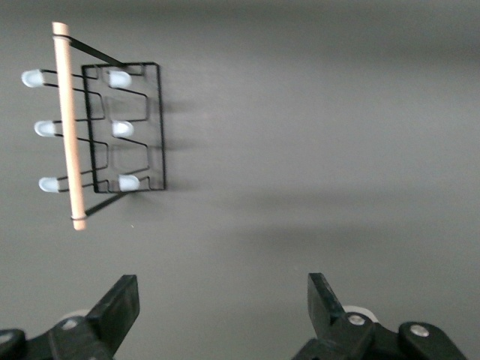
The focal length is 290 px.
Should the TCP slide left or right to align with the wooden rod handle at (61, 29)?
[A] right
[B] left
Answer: [B]
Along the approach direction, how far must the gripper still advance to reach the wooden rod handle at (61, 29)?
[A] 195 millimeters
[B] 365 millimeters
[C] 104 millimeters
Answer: [A]
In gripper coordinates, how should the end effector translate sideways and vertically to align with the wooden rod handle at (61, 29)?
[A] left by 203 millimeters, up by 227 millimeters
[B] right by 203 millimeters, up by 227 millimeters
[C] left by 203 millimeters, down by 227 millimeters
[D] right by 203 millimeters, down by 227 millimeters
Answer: [A]
